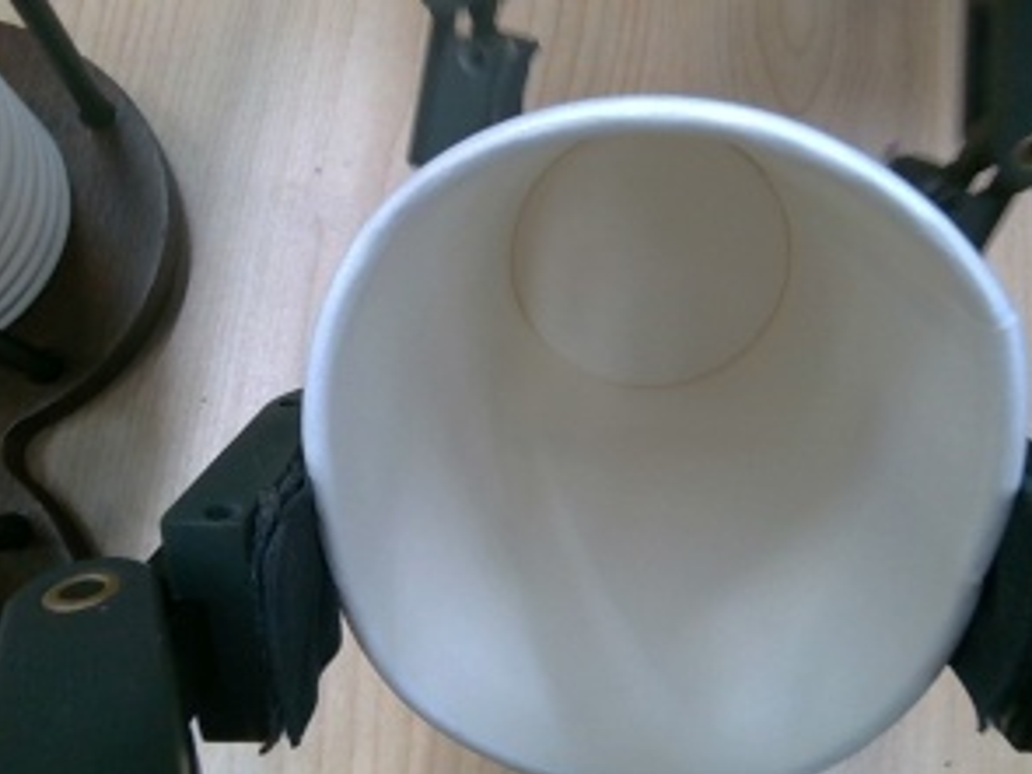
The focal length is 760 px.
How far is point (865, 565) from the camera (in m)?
0.08
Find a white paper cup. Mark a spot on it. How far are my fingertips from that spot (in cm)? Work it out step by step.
Where the fingertips would meet: at (604, 463), depth ~ 11.2 cm
White paper cup: at (666, 387), depth ~ 12.9 cm
Ahead = object depth - fingertip depth = 12.9 - 11.2 = 1.7 cm
Right of the fingertips ~ 1.2 cm
Down from the fingertips ~ -1.2 cm
Distance = sqrt(ahead**2 + right**2 + down**2) = sqrt(1.7**2 + 1.2**2 + (-1.2)**2) = 2.4 cm
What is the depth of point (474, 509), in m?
0.10
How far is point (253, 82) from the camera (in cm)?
20.4
